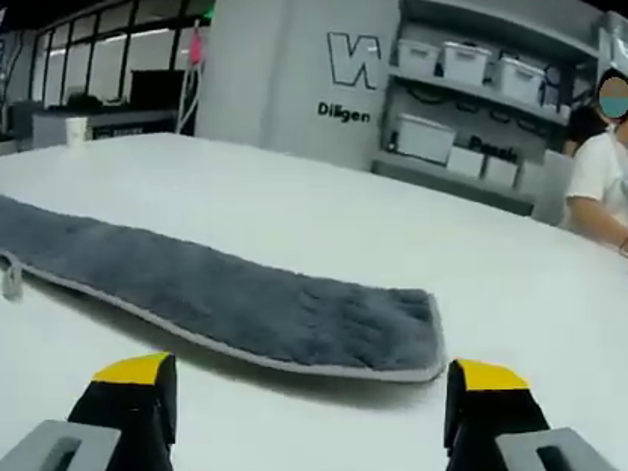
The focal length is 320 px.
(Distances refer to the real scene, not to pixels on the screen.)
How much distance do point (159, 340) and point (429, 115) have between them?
8.372 ft

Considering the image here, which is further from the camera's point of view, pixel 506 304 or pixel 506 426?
pixel 506 304

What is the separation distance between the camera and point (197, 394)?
169 mm

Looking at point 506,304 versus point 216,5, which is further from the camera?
point 216,5

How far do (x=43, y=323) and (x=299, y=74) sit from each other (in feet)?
8.956

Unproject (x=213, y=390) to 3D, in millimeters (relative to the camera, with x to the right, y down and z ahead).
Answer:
(-61, 98, 176)

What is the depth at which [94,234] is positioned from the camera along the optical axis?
0.277m

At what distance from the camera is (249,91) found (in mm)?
2493

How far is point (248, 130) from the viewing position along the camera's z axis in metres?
2.609

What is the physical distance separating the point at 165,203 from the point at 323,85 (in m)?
2.375

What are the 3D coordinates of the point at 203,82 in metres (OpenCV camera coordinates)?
(-1.008, -1.392, 2.547)

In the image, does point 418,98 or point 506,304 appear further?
point 418,98

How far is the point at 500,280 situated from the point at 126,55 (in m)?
4.940

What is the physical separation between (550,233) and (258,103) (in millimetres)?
2397

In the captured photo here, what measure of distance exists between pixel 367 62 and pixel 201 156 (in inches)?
80.65

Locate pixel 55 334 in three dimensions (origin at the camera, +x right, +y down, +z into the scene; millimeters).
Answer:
(-189, 77, 170)

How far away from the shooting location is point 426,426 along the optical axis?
0.171 metres

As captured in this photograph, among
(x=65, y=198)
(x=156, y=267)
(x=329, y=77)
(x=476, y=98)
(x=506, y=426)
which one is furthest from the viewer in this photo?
(x=329, y=77)

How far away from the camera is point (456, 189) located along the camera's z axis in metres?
2.315

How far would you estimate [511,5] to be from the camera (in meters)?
1.721

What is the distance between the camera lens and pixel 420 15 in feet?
6.141

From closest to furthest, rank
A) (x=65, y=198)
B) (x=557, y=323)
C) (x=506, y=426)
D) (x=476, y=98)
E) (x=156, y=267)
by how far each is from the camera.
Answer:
(x=506, y=426) → (x=156, y=267) → (x=557, y=323) → (x=65, y=198) → (x=476, y=98)

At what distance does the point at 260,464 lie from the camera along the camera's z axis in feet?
0.443
